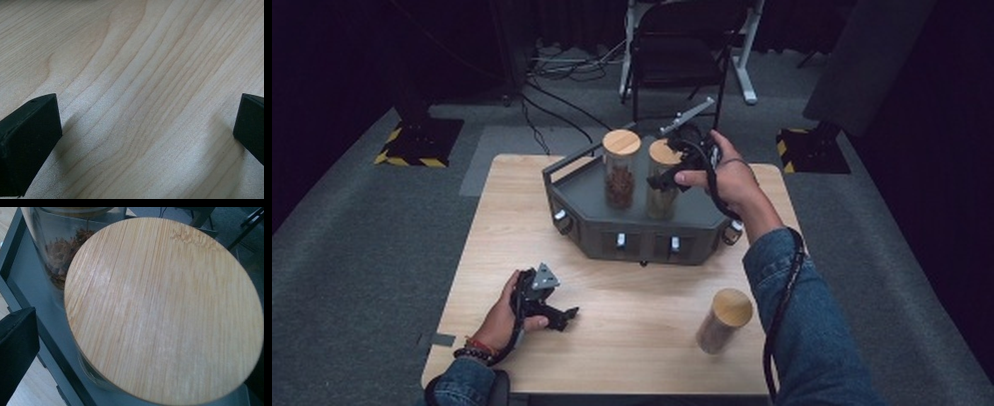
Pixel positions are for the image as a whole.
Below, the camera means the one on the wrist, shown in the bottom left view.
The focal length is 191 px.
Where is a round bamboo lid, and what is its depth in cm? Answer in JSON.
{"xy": [165, 309], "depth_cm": 6.2}
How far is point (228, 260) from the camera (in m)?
0.073
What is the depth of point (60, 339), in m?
0.210
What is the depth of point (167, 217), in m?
1.337
